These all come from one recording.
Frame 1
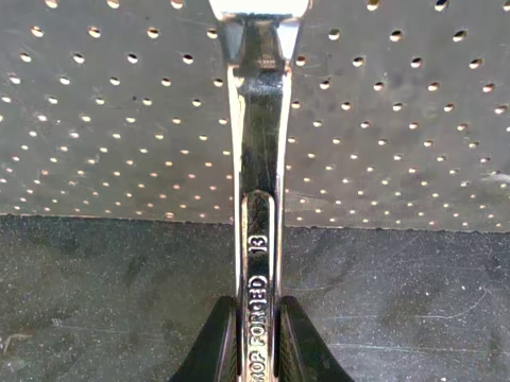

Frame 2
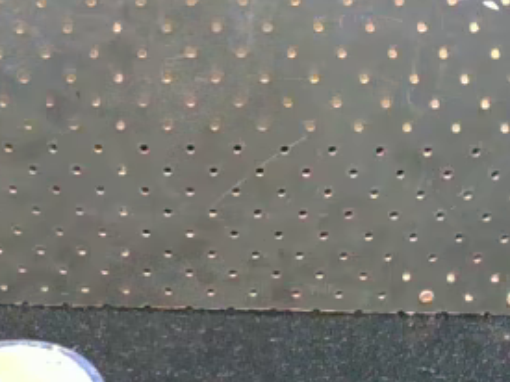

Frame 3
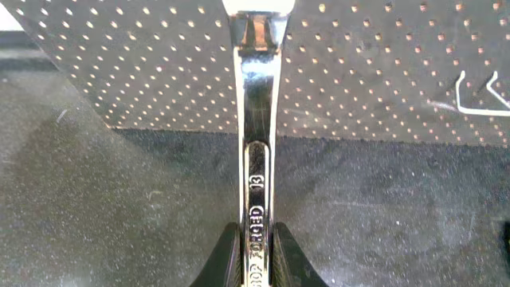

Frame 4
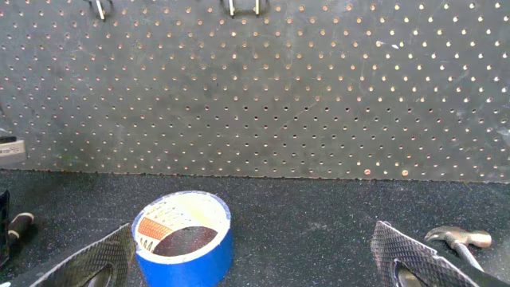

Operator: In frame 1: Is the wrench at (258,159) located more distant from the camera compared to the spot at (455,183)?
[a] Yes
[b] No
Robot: [b]
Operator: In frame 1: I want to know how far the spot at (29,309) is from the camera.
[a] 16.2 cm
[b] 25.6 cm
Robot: [b]
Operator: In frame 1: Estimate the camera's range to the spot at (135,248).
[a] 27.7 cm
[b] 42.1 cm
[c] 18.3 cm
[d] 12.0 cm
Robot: [a]
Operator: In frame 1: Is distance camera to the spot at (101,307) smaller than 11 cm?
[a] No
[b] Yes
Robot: [a]
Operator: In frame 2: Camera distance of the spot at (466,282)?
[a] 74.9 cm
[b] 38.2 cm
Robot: [b]
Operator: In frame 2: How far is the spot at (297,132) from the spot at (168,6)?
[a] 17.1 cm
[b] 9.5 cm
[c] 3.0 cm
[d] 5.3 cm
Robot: [b]
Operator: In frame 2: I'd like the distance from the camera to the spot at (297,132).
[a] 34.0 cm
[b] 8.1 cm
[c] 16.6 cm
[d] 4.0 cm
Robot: [a]
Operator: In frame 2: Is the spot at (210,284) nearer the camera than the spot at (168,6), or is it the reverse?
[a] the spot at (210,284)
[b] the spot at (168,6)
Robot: [b]
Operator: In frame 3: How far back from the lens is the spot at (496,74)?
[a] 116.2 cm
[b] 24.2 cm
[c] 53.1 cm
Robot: [b]
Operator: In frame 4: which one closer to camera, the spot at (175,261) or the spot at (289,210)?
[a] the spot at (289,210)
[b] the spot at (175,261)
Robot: [b]
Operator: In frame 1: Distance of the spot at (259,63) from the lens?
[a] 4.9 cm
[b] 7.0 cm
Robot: [b]
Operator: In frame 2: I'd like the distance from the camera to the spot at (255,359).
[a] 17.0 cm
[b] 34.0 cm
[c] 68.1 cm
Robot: [b]
